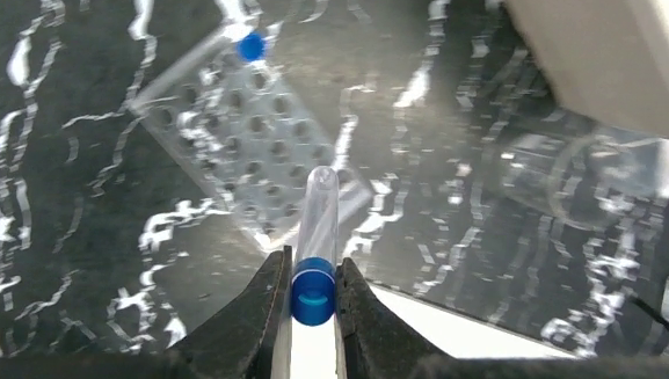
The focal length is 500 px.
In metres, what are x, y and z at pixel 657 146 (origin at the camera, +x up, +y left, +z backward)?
(0.033, -0.250, -0.392)

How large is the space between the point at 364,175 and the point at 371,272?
2.82 inches

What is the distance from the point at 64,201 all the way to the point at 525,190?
0.318m

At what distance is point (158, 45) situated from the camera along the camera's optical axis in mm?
298

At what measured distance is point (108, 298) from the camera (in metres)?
0.322

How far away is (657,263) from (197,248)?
1.219ft

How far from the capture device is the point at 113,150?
0.305 m

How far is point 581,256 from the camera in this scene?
15.74 inches

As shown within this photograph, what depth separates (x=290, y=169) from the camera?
329 mm

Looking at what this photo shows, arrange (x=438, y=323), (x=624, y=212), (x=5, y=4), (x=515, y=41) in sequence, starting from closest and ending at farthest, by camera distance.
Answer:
(x=5, y=4) < (x=515, y=41) < (x=438, y=323) < (x=624, y=212)

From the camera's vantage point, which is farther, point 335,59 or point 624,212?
point 624,212

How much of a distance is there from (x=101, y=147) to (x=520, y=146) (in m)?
0.284

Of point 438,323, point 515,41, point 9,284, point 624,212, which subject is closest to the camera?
point 9,284

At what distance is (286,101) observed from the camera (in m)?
0.321

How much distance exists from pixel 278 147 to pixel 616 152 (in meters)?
0.258

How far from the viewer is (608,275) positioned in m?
0.410

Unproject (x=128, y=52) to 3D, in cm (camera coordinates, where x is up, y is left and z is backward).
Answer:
(8.1, 12.3, -29.5)

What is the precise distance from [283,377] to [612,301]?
1.321ft

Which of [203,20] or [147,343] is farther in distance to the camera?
[147,343]

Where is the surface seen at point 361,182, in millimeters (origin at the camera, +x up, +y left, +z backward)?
(5, -18, -345)

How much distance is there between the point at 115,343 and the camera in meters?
0.330

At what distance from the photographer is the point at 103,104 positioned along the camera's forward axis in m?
0.298
